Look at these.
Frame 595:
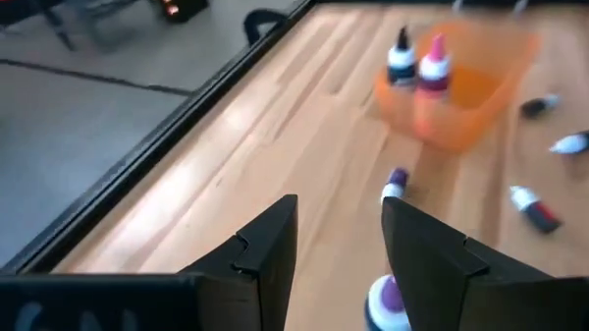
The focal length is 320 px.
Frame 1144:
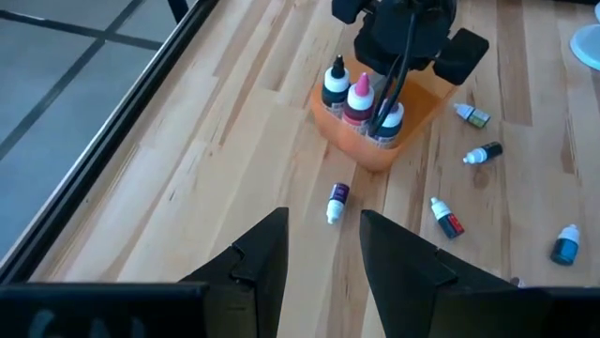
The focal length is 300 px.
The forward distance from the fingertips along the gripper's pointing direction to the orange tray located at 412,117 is 32.9 centimeters.
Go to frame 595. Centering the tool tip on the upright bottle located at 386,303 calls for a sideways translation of 2.5 centimeters to the right.
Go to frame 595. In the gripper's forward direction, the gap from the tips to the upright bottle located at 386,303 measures 2.7 centimeters.
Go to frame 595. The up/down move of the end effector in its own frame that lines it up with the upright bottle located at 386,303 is 6.7 centimeters down.
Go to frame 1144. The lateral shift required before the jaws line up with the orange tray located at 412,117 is 14.4 centimeters to the right.
